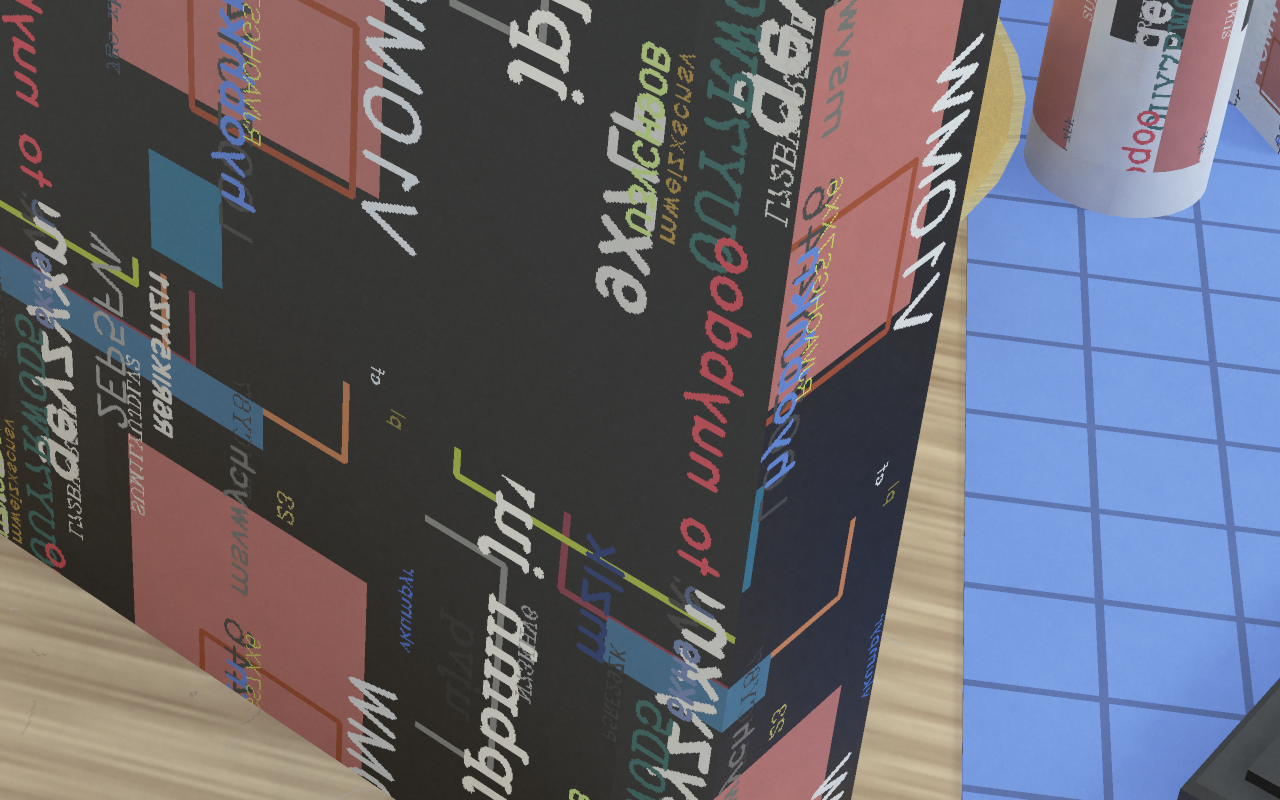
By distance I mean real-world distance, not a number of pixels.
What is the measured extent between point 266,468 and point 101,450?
53 millimetres

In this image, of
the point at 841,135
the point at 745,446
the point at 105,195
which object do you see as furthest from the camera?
the point at 105,195

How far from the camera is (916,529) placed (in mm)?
655

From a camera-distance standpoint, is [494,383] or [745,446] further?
[494,383]

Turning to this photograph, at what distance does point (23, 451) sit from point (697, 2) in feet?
0.80

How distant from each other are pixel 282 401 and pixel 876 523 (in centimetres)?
11.6

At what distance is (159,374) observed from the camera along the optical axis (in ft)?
1.82

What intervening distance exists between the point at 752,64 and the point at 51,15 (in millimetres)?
167

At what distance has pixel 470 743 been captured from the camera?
0.55 m

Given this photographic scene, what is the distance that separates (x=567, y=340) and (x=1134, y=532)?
0.23 metres

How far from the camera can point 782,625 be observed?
0.50 m

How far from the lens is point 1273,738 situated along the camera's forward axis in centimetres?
58.8

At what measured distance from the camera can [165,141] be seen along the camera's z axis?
1.705 ft

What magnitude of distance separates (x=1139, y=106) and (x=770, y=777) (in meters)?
0.28

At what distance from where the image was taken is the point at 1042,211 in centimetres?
76.2

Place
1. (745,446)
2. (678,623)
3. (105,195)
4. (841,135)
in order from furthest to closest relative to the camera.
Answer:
1. (105,195)
2. (678,623)
3. (745,446)
4. (841,135)

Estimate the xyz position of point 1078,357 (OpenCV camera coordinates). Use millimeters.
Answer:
(111, -11, 711)

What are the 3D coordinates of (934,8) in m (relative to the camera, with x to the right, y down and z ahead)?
(0.046, -0.061, 0.433)

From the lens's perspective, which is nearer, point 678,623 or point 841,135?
point 841,135

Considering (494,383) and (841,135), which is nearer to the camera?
(841,135)

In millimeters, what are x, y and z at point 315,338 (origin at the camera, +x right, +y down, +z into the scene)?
(-60, -11, 518)

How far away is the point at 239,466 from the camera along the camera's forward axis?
21.78 inches

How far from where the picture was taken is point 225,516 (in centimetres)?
56.5
